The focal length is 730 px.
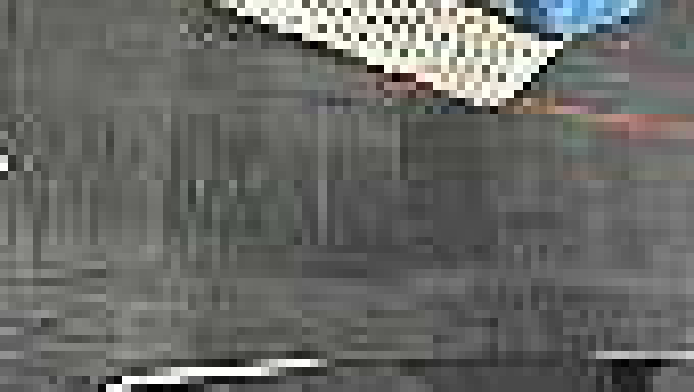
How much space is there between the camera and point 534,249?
883 millimetres

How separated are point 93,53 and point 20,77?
7.4 cm

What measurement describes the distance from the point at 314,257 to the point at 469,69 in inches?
11.42

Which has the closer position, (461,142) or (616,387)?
(616,387)

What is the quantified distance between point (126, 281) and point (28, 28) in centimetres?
27.8

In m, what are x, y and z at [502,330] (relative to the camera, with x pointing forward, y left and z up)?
(0.830, -0.181, -0.157)

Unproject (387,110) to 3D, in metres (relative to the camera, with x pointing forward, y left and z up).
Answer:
(0.894, -0.052, 0.102)

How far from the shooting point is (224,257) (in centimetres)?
77.2

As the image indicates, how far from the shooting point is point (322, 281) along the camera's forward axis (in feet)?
2.600

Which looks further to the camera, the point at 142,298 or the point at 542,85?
the point at 542,85

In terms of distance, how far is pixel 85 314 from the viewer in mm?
715

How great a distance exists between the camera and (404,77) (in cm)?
91.9

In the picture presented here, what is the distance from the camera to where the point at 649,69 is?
41.38 inches

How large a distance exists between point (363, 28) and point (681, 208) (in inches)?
19.99

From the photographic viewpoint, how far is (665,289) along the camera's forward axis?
0.918 m

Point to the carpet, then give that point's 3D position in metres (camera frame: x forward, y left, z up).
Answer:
[85, 159], at (0.769, 0.252, 0.034)

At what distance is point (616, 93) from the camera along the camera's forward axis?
3.329 feet

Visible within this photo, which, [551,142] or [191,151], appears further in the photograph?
[551,142]
